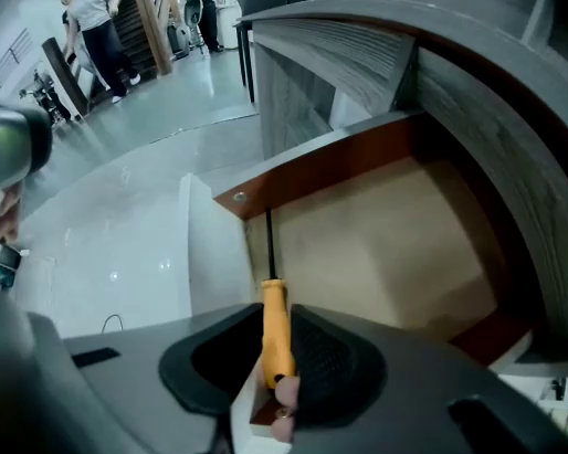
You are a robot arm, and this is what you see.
Operator: is the camera less than 19 centimetres away from the orange-handled screwdriver at pixel x=275, y=331
Reply YES or NO.
Robot: YES
Operator: From the camera, how far is the spot at pixel x=367, y=199 in centimetres? Digits only.
Robot: 14.7
Operator: Quick check: how far is the orange-handled screwdriver at pixel x=275, y=331 from the spot at pixel x=290, y=256 in centimetres? Digits only.
Robot: 6.7
Operator: what is distance of the open drawer at pixel x=392, y=240 to the camera
Answer in centimetres. Digits only.
Robot: 12.8
Operator: What's the distance from my viewpoint to the spot at pixel x=127, y=281 in centimetres? Digits only.
Robot: 60.0
Operator: Could you estimate how far the spot at pixel x=290, y=256 is from the camera in centimetres? Digits only.
Robot: 15.6
Operator: If you measured straight from the spot at pixel x=317, y=271 to the open drawer at pixel x=392, y=240 with a ruler, what would you get in centimetres? Digits only.
Robot: 7.0
Operator: Could you tell me how far apart the spot at pixel x=238, y=266 and the spot at pixel x=127, y=281 really are in centimetres? Digits only.
Robot: 87.5
